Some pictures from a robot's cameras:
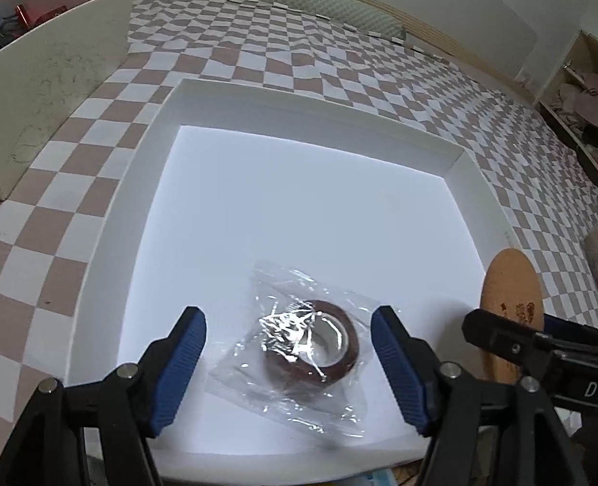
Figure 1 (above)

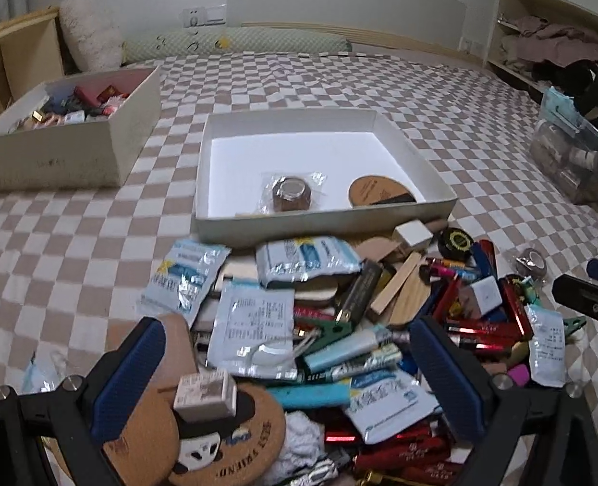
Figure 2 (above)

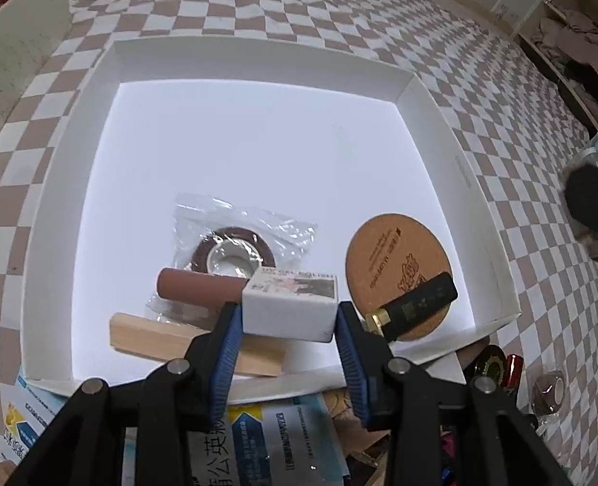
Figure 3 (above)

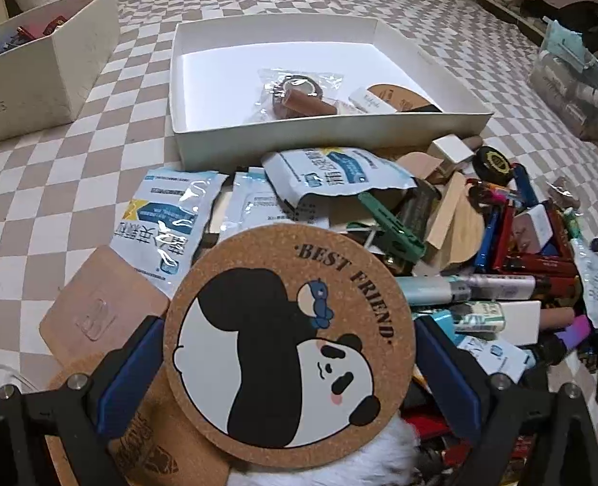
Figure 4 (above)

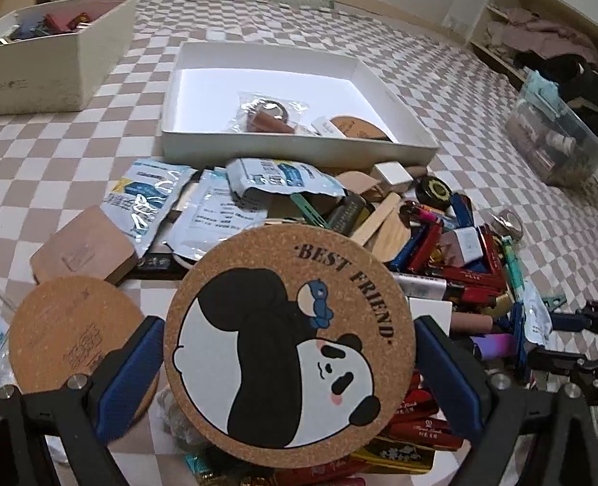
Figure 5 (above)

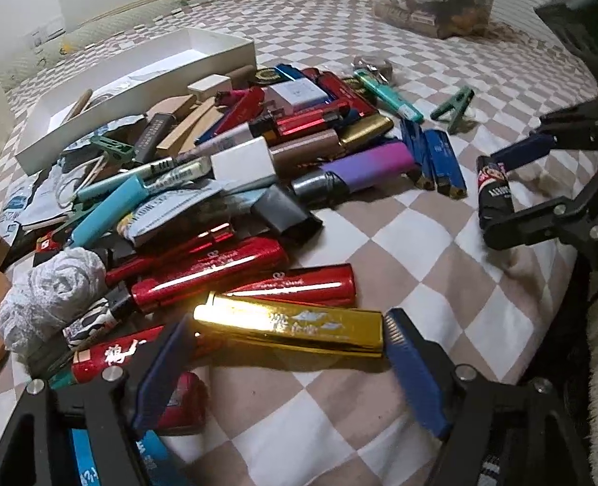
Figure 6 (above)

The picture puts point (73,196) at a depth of 17 cm.
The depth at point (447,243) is 16 cm.
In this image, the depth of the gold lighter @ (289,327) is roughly 11 cm.
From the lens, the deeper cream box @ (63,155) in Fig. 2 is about 31 cm away.
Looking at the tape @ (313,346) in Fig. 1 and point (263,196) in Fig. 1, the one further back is point (263,196) in Fig. 1.
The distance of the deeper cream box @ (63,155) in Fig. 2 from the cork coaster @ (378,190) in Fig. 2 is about 46 cm.
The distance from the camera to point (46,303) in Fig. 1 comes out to 13 cm.
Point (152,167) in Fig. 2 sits 42 cm from the camera.
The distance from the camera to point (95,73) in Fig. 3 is 16 cm.
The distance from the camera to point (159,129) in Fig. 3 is 21 cm.
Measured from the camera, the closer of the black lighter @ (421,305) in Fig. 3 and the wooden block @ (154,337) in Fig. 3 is the wooden block.
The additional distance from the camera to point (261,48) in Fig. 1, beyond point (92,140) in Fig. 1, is 19 cm.
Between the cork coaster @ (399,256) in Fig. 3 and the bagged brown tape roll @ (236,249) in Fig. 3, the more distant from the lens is the cork coaster.
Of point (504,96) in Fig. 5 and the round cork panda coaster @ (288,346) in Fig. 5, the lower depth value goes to the round cork panda coaster @ (288,346) in Fig. 5.
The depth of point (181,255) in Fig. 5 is 19 cm.
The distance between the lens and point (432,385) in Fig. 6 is 7 cm.
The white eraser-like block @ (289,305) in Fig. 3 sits 11 cm from the camera.
